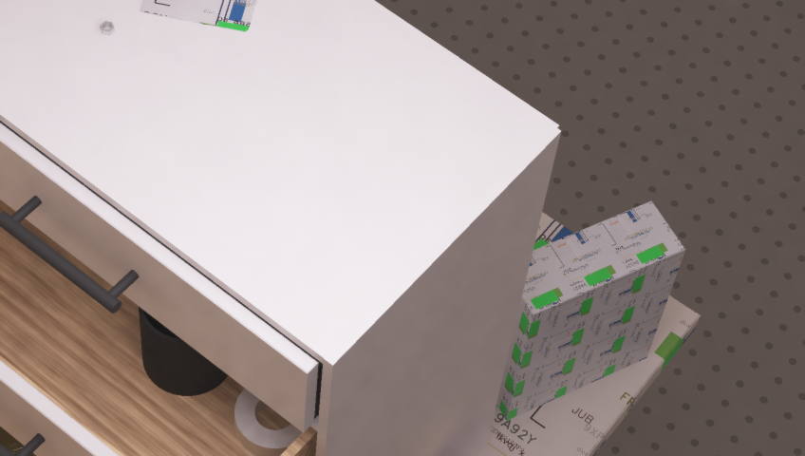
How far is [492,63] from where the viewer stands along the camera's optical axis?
2964 mm

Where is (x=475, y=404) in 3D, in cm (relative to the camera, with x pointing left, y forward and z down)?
(-6.6, 178.7, 15.9)

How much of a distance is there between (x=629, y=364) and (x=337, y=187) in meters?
0.63

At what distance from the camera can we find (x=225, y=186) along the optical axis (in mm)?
1444

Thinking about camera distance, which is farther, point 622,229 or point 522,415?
point 522,415

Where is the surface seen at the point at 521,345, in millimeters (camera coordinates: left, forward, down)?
(-110, 1831, 109)

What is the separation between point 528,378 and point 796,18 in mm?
1350

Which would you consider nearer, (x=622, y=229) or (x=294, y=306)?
(x=294, y=306)

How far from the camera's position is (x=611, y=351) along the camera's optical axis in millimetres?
1936

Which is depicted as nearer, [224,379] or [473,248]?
[473,248]

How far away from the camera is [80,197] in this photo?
144.2cm

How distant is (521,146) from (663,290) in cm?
44.2

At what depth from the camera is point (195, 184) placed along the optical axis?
1443mm

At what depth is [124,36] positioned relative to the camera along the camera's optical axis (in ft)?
4.96

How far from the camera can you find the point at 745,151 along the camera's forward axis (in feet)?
9.54

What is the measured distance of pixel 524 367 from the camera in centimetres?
186.1

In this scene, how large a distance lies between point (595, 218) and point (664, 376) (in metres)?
0.27
